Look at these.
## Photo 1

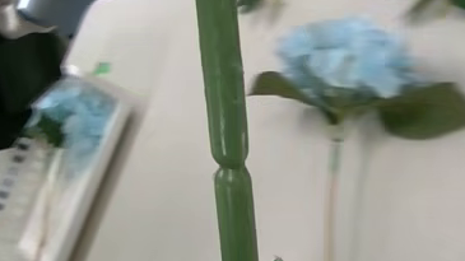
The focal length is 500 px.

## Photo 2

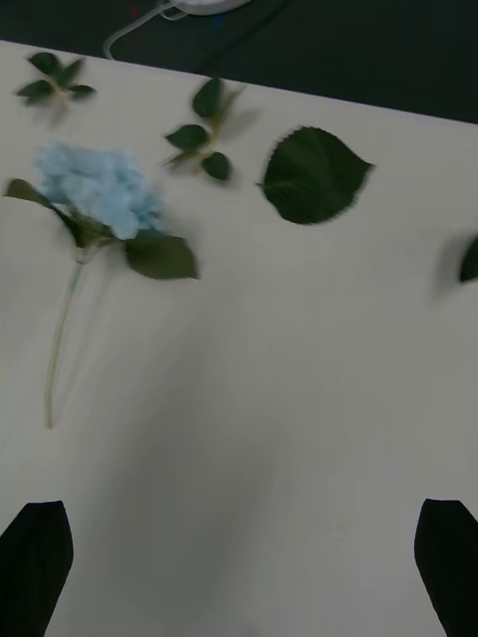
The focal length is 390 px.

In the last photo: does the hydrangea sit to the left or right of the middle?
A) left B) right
A
